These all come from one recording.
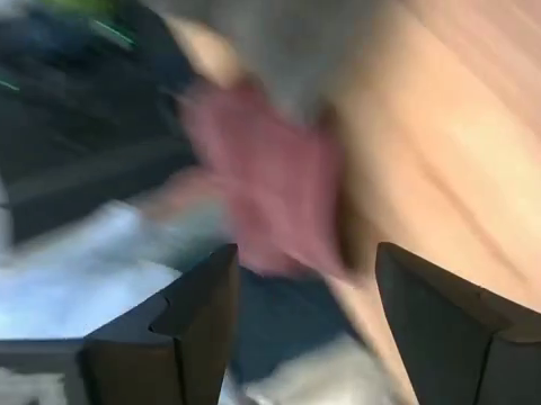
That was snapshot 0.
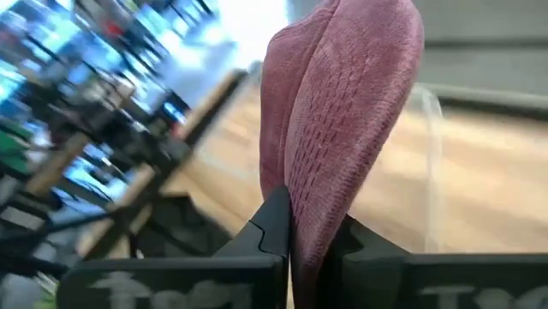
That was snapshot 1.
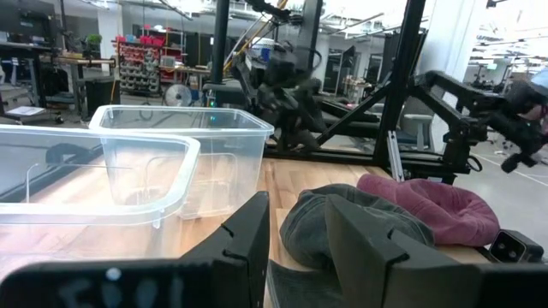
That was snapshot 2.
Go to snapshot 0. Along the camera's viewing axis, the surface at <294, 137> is 27 cm out.
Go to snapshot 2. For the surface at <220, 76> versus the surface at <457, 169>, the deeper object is the surface at <220, 76>.
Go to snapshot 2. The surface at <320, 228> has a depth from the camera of 34 cm.
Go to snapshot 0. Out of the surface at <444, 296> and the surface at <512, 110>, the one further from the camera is the surface at <512, 110>.
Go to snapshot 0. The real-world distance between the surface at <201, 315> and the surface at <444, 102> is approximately 13 cm.
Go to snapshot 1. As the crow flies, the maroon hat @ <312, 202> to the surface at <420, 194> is 39 cm.
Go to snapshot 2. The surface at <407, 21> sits 69 cm from the camera.
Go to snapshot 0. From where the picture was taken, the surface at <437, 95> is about 15 cm away.
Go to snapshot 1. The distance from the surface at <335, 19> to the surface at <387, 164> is 41 cm.
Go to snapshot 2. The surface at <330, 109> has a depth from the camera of 120 cm.
